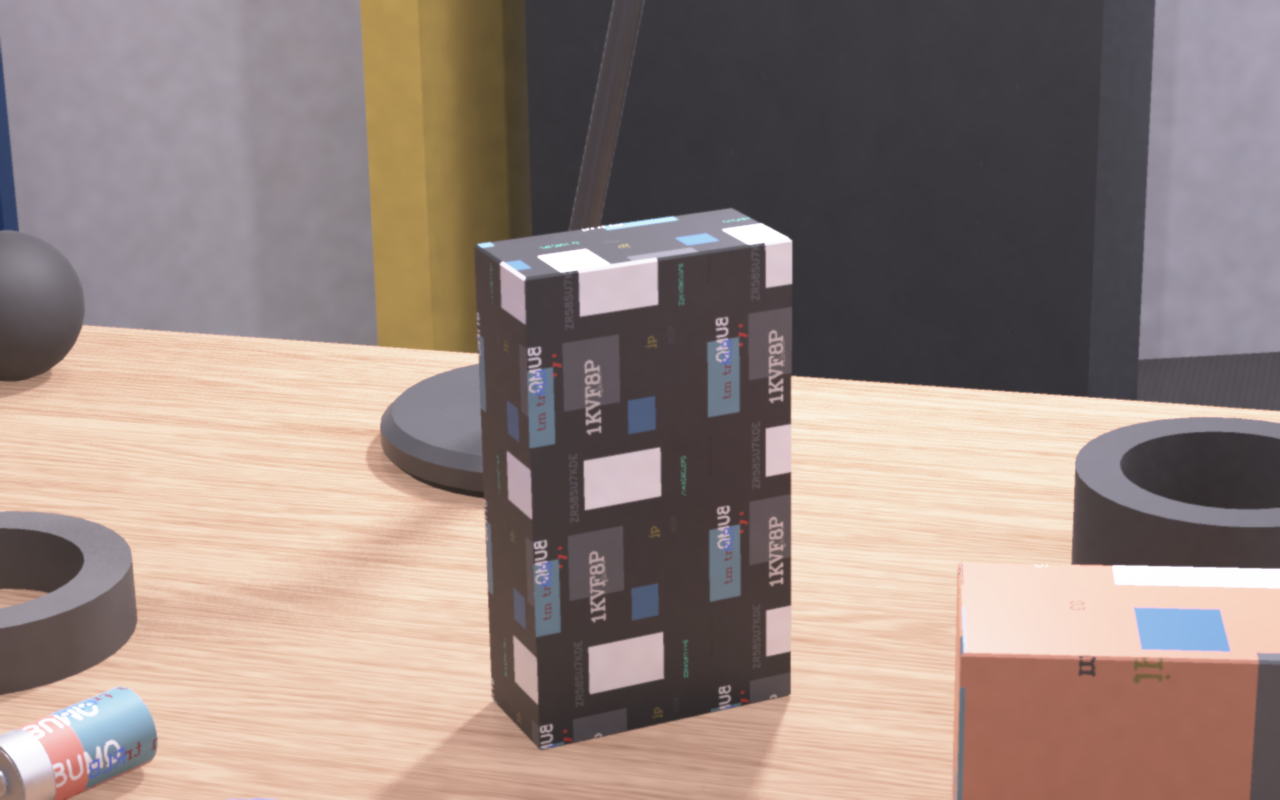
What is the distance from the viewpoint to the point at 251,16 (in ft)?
10.966

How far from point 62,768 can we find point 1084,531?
358mm

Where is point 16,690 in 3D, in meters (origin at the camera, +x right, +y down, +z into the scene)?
(-0.208, 0.097, 0.906)

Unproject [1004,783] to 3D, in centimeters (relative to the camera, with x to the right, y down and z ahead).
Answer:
(10.2, 10.7, 75.5)

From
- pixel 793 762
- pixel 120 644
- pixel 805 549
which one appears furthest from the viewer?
pixel 805 549

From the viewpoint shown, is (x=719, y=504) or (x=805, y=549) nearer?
(x=719, y=504)

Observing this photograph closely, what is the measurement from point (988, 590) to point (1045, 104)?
1.706 m

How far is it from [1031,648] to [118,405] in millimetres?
548

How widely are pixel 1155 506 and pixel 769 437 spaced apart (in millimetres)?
147

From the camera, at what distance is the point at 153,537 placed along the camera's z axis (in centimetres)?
103.3

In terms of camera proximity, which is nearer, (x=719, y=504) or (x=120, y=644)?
(x=719, y=504)

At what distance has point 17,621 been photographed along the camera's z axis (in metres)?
0.902

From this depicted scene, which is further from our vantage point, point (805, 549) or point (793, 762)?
point (805, 549)

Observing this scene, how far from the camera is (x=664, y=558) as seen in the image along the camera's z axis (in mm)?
856

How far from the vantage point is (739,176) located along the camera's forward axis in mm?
2538

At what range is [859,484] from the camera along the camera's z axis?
1.072 m

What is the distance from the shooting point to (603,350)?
82.4cm

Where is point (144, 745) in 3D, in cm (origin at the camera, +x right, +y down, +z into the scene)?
(-15.4, 10.7, 84.0)

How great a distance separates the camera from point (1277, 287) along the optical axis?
3.627m

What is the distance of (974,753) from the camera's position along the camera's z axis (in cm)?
75.3

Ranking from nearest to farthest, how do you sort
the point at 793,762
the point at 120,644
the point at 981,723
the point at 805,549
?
1. the point at 981,723
2. the point at 793,762
3. the point at 120,644
4. the point at 805,549

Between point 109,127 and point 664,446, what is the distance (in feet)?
8.640

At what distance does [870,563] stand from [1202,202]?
2678 mm
